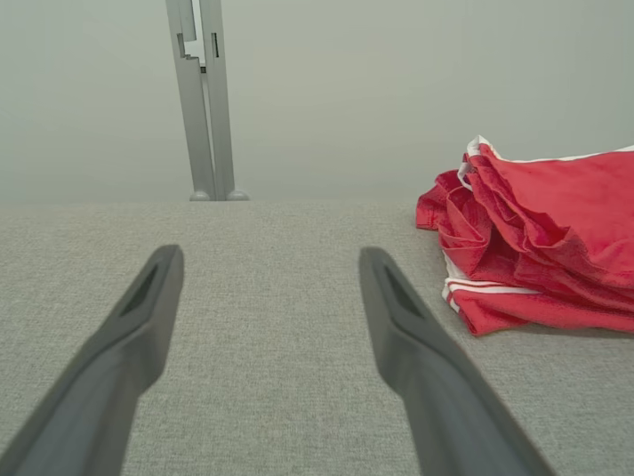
depth at point column 609, row 415	25.7 centimeters
camera depth of point column 23, row 144	70.3 centimeters
depth reading for point column 240, row 304	30.8 centimeters
nearest pick (point column 310, row 355, point column 469, row 404)	Point column 469, row 404
